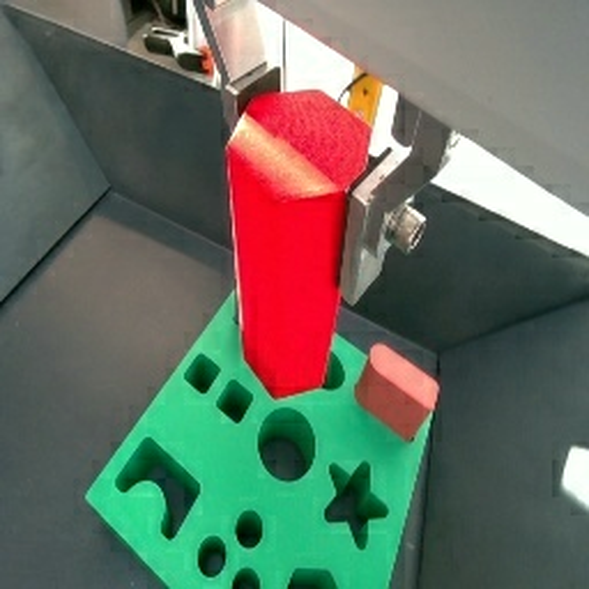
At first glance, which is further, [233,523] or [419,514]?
[419,514]

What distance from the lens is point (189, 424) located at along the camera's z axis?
12.70 inches

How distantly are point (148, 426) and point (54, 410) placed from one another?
12.3 centimetres

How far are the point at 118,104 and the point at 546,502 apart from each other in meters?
0.568

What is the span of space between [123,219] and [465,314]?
0.461 m

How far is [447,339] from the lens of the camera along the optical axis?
0.445m

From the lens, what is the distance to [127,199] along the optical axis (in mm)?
524

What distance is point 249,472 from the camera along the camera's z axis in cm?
30.8

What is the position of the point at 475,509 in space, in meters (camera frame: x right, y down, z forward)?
(0.172, 0.148, 0.327)

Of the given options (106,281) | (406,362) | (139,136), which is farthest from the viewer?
(139,136)

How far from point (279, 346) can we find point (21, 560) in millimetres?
303

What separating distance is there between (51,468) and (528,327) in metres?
0.501

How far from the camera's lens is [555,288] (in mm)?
376

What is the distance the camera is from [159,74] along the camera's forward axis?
43.8cm

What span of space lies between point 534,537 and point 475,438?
0.088 metres

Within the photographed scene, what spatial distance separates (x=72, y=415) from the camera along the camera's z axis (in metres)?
0.363

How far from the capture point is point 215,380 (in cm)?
37.3

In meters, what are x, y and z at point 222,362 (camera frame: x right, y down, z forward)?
(-0.065, 0.051, 0.357)

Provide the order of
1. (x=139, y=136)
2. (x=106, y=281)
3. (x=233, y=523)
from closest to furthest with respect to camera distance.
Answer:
(x=233, y=523)
(x=106, y=281)
(x=139, y=136)

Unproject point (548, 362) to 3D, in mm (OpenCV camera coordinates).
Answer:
(261, 51, 356)

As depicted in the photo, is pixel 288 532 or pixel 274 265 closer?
pixel 274 265

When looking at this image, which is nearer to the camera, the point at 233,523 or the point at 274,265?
the point at 274,265

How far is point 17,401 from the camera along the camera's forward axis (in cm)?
36.2
